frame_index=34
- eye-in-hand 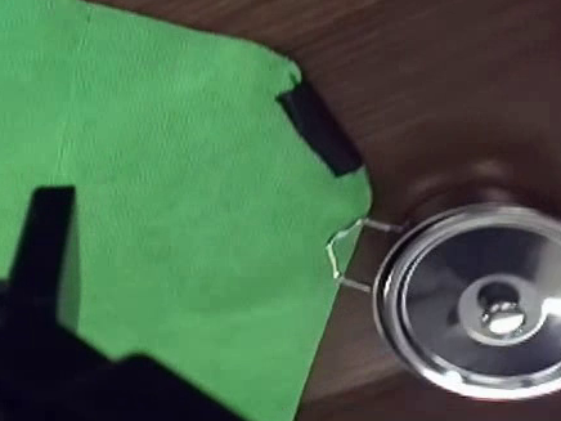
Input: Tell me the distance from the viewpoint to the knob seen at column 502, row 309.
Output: 43.9 cm
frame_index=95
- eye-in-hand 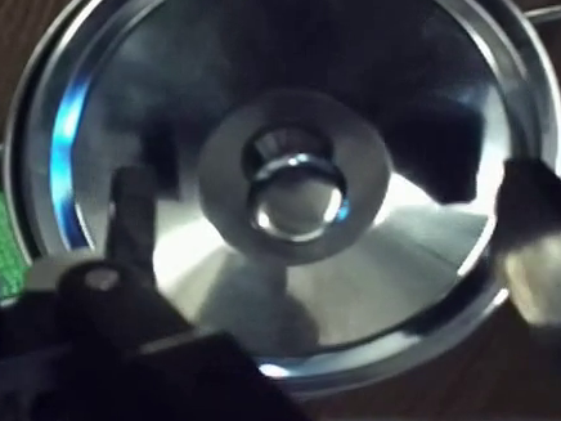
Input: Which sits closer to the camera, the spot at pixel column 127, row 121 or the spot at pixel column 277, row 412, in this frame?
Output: the spot at pixel column 277, row 412
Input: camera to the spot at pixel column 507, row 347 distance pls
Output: 23.5 cm
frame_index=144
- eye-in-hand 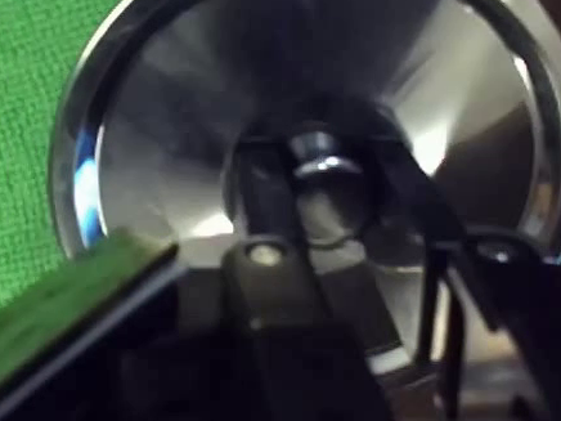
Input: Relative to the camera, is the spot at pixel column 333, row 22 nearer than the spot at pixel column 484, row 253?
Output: no
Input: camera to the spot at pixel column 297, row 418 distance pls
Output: 9.1 cm
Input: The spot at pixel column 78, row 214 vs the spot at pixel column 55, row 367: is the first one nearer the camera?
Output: no
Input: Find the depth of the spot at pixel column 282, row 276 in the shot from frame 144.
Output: 12.3 cm
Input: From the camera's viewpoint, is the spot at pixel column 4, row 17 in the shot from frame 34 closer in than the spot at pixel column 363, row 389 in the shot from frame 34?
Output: yes
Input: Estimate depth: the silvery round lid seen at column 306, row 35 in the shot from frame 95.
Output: 17.0 cm
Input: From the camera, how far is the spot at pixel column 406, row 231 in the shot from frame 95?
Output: 18.6 cm
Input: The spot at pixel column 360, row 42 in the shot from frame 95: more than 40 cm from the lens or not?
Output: no
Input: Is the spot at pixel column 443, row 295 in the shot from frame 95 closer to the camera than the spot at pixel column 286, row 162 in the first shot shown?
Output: yes
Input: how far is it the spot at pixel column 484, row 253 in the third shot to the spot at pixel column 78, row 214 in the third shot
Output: 8.1 cm
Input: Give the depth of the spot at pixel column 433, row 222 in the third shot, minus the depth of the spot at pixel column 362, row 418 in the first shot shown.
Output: -36.9 cm
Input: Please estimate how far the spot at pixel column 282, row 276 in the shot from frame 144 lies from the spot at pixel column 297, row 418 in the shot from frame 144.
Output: 3.3 cm
